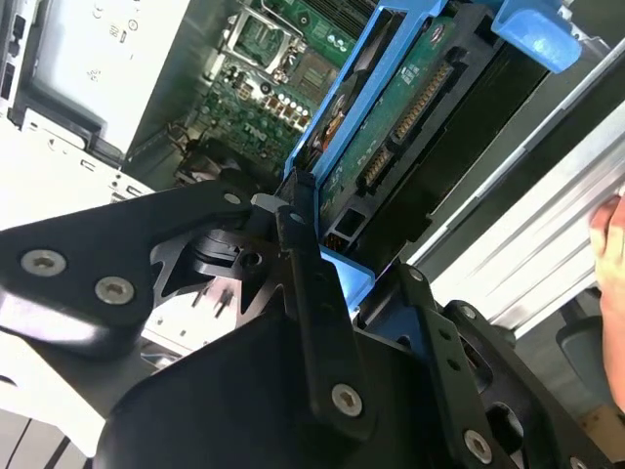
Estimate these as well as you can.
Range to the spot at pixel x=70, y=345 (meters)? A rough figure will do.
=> 0.06m
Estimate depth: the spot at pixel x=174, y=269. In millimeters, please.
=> 100mm
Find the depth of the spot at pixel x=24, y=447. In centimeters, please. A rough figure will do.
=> 106cm
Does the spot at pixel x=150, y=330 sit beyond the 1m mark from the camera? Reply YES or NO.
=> NO
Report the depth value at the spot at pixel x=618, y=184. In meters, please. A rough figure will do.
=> 0.44m
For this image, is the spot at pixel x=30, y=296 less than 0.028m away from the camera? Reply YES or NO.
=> NO
